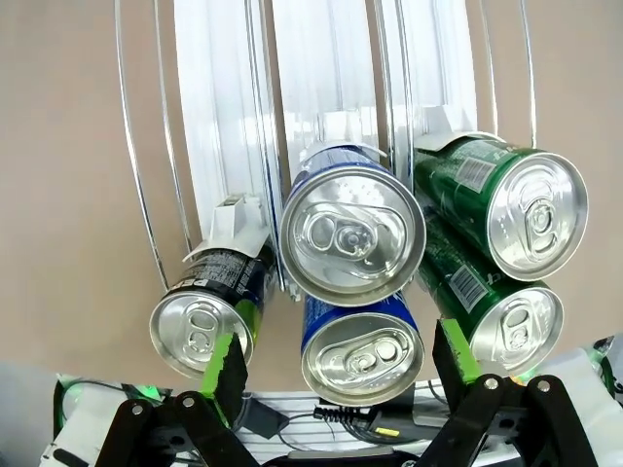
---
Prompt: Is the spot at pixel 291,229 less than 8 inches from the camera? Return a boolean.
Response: True

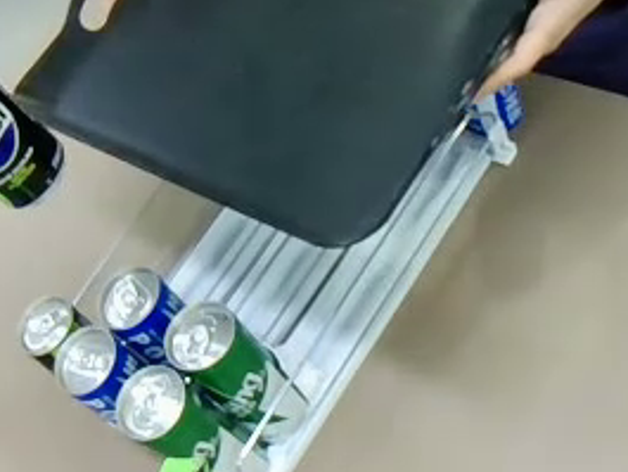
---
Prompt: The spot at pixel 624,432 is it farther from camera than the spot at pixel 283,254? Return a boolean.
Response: False

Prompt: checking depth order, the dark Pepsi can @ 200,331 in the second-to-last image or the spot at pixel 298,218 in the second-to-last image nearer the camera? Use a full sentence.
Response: Pretty sure it's the spot at pixel 298,218 in the second-to-last image.

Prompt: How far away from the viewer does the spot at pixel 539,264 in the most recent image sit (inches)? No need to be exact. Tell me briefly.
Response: That's 27 inches.

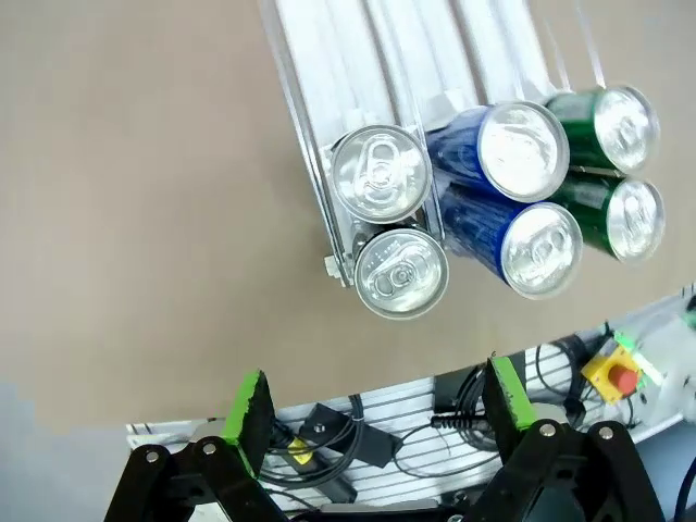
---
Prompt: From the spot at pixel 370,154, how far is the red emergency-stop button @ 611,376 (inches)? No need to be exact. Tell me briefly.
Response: Around 20 inches.

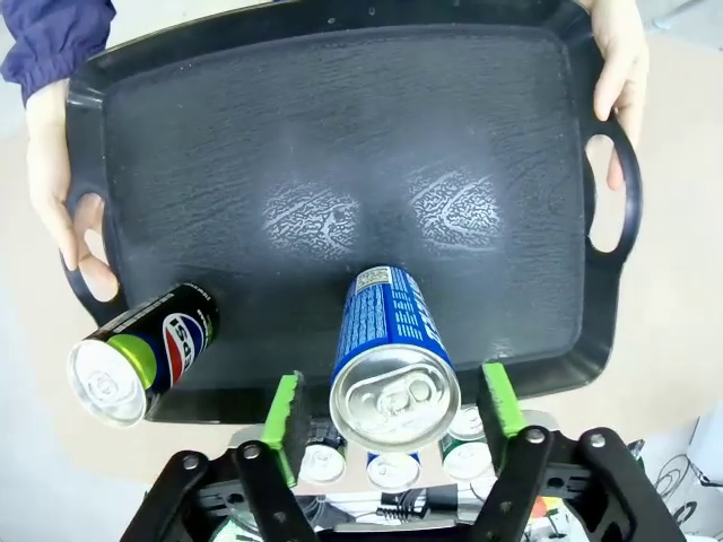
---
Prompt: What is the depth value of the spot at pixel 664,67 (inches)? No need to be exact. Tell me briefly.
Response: The depth is 15 inches.

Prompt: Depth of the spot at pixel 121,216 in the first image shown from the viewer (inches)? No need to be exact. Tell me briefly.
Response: Somewhere near 11 inches.

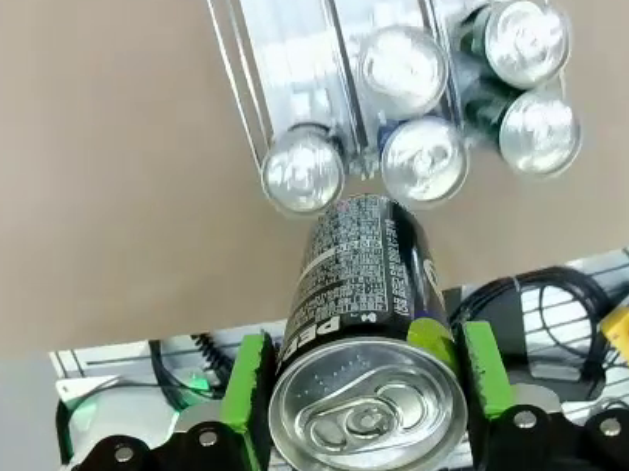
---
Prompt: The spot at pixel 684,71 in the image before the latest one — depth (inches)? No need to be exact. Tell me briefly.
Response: 15 inches.

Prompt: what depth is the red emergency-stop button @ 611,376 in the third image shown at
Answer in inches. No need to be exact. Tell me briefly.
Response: It's 19 inches away.

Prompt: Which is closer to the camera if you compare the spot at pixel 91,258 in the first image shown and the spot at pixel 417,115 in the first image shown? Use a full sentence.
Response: The spot at pixel 417,115 in the first image shown is nearer.

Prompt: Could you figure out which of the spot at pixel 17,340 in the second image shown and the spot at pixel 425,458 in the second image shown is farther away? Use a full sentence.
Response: The spot at pixel 17,340 in the second image shown is further away.

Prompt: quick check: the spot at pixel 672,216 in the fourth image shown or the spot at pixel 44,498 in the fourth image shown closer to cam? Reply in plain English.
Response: The spot at pixel 672,216 in the fourth image shown, it seems.

